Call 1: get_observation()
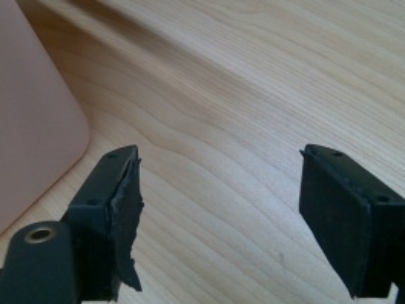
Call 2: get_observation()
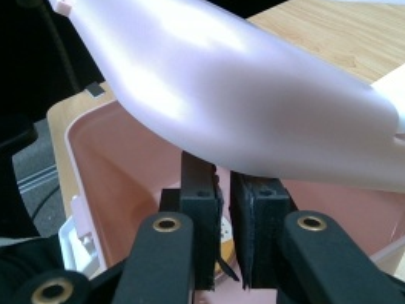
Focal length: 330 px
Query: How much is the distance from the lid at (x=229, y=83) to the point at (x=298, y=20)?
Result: around 22.5 inches
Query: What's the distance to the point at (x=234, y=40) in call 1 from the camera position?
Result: around 9.1 inches
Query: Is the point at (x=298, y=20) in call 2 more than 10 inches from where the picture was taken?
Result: yes
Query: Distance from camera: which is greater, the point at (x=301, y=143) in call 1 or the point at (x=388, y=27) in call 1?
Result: the point at (x=388, y=27) in call 1
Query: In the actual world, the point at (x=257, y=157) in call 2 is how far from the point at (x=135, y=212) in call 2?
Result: around 11.0 inches
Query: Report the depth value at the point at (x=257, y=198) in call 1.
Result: around 7.1 inches
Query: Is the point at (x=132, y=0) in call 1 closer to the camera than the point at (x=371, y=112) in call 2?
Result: no
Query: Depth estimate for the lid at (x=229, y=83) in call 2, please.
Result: around 2.9 inches
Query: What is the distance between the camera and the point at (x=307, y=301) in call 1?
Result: around 6.2 inches
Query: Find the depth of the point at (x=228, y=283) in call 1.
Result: around 6.4 inches
